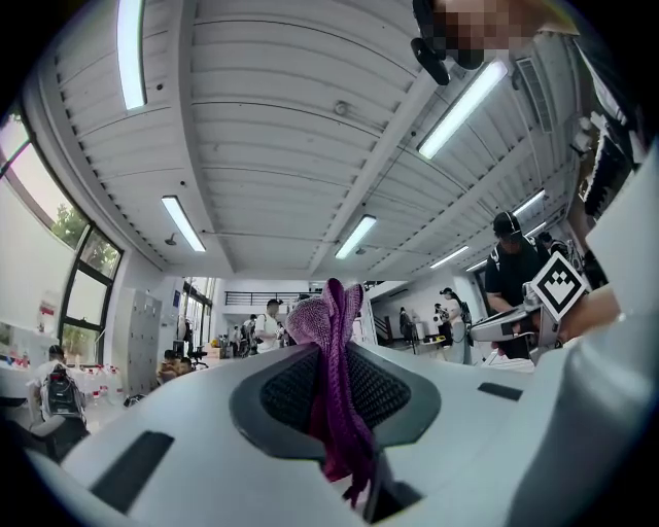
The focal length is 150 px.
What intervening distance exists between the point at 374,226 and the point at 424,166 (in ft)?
4.398

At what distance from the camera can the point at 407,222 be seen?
108.24 inches

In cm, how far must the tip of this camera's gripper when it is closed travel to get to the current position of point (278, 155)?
187.6

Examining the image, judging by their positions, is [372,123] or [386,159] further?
[386,159]

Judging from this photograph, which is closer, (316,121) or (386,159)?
(316,121)

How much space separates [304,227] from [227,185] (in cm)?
135.2

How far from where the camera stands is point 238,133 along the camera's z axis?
109.7 centimetres

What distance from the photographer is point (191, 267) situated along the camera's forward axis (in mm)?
3000

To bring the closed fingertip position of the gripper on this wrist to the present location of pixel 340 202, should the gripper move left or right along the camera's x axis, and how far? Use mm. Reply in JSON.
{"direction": "right", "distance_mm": 134}

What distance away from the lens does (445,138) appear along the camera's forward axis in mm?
976

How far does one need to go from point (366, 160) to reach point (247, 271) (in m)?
3.489

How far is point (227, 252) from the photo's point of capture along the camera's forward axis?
2720mm

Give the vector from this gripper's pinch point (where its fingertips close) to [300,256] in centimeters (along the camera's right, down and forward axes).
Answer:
(-70.4, -24.5, 340.5)

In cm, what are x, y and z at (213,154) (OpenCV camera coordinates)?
(-123.6, -117.0, 120.8)

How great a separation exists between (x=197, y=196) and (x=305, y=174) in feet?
4.361

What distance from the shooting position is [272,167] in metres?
1.522

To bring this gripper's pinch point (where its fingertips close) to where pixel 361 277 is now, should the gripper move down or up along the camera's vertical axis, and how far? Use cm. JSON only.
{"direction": "down", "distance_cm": 31.8}

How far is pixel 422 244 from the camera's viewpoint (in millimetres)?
3548

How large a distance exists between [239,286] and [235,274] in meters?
1.374

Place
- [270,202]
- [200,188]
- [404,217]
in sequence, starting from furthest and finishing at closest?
[404,217]
[270,202]
[200,188]

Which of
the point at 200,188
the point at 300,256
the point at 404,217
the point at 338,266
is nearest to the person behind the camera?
the point at 200,188

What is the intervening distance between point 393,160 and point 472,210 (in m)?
2.309

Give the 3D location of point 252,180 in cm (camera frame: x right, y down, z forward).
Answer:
(-93.5, -102.0, 162.5)

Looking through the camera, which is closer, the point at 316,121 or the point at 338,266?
the point at 316,121

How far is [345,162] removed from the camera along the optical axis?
1587 mm

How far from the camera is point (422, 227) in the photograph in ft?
9.659

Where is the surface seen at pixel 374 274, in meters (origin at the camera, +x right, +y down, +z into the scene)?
(1.353, 0.285, 4.703)
